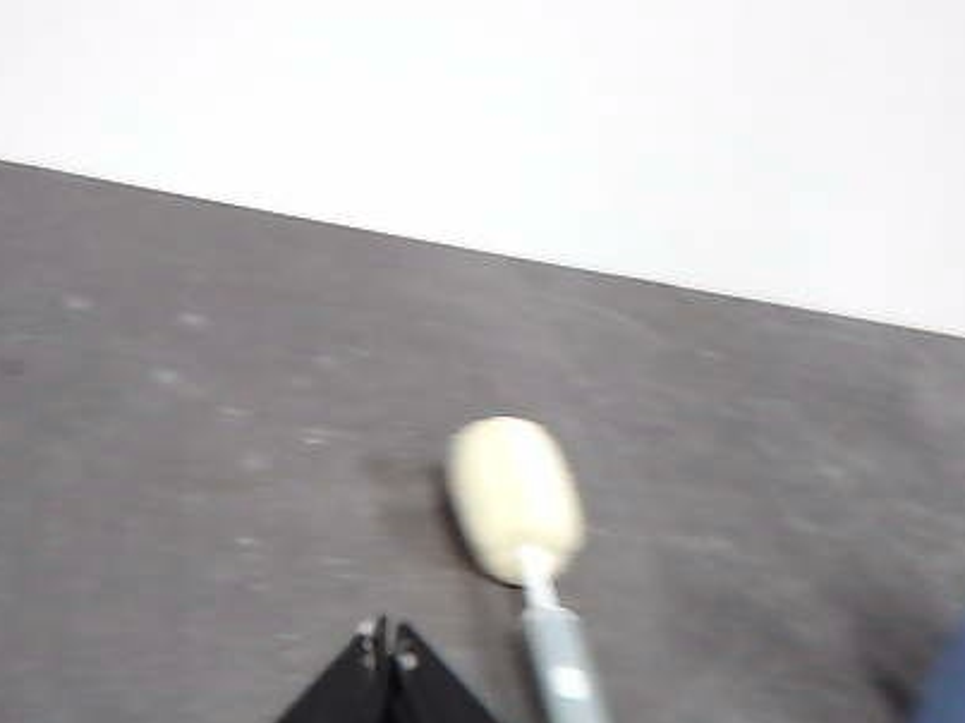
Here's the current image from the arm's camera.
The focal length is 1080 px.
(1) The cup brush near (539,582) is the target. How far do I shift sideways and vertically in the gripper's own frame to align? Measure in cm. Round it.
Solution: The sideways and vertical offset from the gripper's axis to the cup brush near (539,582) is 7 cm to the right and 15 cm down.
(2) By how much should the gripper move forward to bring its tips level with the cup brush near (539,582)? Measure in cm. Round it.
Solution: Along the tool axis, the cup brush near (539,582) sits beyond the tool tip by 30 cm.
